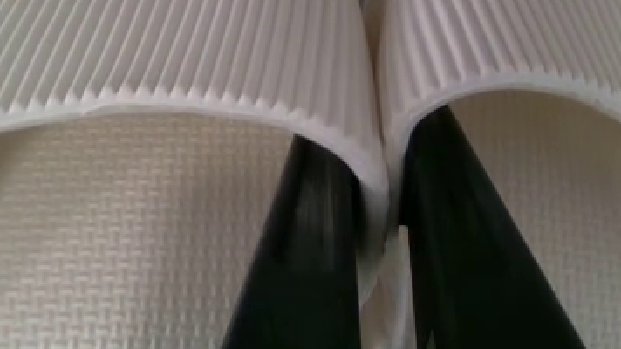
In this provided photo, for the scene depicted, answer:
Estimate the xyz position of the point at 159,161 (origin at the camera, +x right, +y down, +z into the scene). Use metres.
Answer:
(-0.034, -0.003, 0.133)

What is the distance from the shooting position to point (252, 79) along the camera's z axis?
0.09 m

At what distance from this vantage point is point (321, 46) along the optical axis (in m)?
0.10

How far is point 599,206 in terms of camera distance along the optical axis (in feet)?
0.42

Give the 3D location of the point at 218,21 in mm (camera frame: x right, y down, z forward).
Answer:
(-16, -28, 102)

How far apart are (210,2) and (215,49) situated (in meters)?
0.01

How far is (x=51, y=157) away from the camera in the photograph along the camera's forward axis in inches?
5.26

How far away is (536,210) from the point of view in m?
0.13

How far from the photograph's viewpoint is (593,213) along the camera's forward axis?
129 millimetres

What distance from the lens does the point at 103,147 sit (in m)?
0.14

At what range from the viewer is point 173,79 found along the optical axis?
91 millimetres

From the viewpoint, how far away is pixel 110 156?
13.4cm

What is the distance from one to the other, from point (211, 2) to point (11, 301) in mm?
74

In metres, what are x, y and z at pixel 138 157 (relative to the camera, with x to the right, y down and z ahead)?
(-0.039, -0.004, 0.133)
